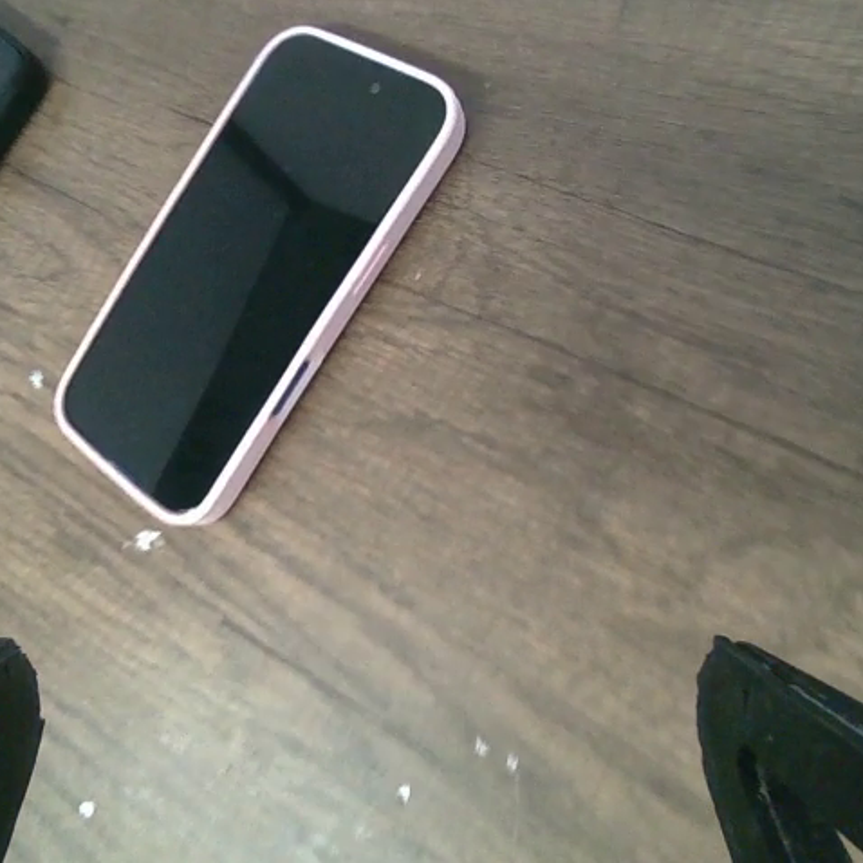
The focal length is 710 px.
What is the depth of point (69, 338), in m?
0.25
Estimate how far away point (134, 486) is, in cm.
21.6
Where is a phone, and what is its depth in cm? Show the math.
Location: (331, 145)
Opposite edges: (116, 481), (387, 56)
Size in the image = sqrt((387 - 116)^2 + (481 - 56)^2) = 504 px
Real size ≈ 15.2 cm
Depth = focal length * real size / size in the image = 710 * 15.2 / 504 = 21.4 cm
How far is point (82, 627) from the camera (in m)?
0.23
